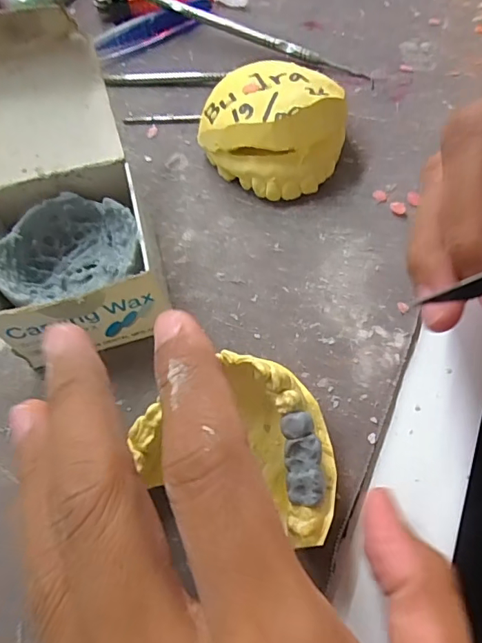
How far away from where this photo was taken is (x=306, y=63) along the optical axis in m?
0.264

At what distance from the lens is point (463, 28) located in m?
0.270

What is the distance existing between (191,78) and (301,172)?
9.8cm

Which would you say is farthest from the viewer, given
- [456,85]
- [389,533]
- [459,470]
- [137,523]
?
[456,85]

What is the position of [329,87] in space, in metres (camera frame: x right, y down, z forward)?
(0.039, -0.094, 0.204)

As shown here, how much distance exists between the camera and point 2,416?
0.579ft

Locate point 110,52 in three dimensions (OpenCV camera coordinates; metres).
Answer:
(-0.066, -0.141, 0.279)

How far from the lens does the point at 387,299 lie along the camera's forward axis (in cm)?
18.3

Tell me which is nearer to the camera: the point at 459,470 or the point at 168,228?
the point at 459,470

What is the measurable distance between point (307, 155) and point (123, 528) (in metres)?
0.160

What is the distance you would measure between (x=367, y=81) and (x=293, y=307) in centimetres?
14.1

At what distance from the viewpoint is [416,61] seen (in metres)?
0.257

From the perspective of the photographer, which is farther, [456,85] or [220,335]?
[456,85]

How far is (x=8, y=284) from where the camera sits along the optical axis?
0.170 m

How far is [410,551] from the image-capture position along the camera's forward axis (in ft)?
0.375

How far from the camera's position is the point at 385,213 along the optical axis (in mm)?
205

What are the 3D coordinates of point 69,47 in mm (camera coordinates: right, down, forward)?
(-61, -99, 195)

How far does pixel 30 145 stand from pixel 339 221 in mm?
120

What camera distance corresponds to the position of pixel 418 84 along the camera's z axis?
248 mm

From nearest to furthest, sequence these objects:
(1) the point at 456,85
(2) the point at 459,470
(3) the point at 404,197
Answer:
(2) the point at 459,470 < (3) the point at 404,197 < (1) the point at 456,85

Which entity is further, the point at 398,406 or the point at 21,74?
the point at 21,74

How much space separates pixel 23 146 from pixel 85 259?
43 millimetres
